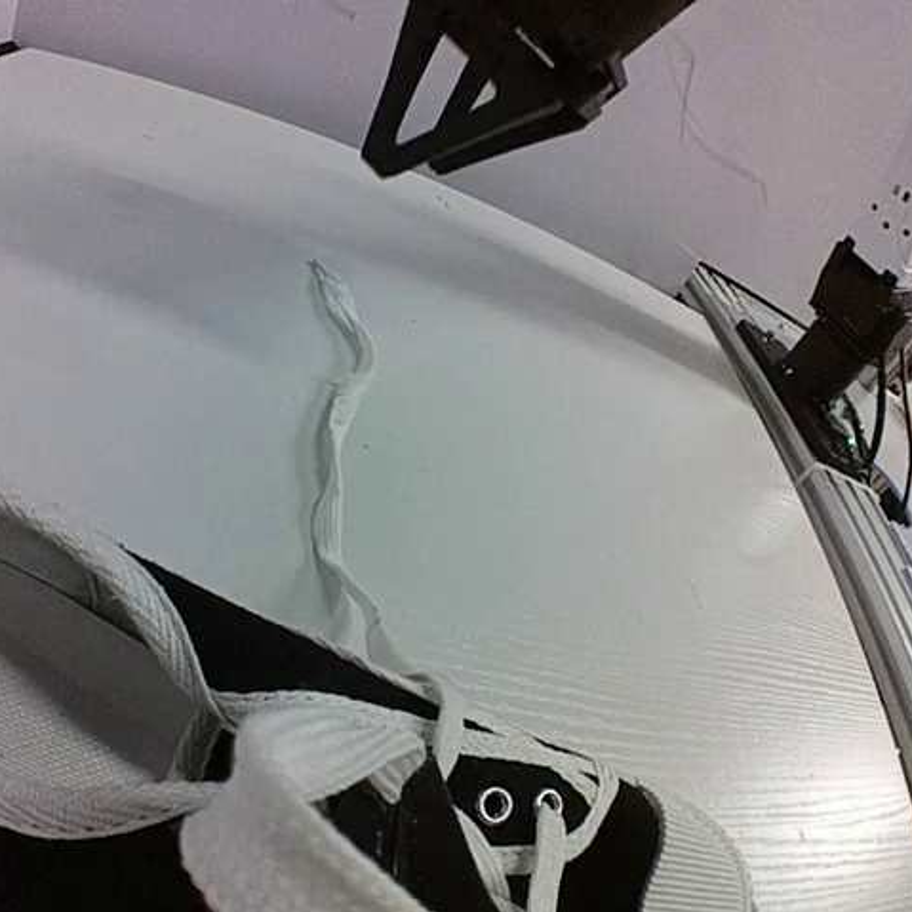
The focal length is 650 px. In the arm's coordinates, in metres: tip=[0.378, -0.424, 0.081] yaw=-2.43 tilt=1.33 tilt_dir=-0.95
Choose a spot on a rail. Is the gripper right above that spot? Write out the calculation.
Rail: pixel (874, 572)
Where the gripper would land: (292, 867)
Error right in the picture ~ 0.363 m
Error up in the picture ~ 0.178 m
Picture right, in the arm's axes = (cos(yaw), sin(yaw)) = (cos(-2.43), sin(-2.43)) = (-0.757, -0.653)
Picture up, in the arm's axes = (-sin(yaw), cos(yaw)) = (0.653, -0.757)
Move = error right * picture right + error up * picture up = 0.363 * (-0.757, -0.653) + 0.178 * (0.653, -0.757) = (-0.159, -0.372) m
Target = tip + move = (0.378, -0.424) + (-0.159, -0.372) = (0.219, -0.796) m
Distance to move = sqrt((-0.159)**2 + (-0.372)**2) = 0.405 m
Lined up (within 0.02 m)? 0.405 >= 0.02, so no
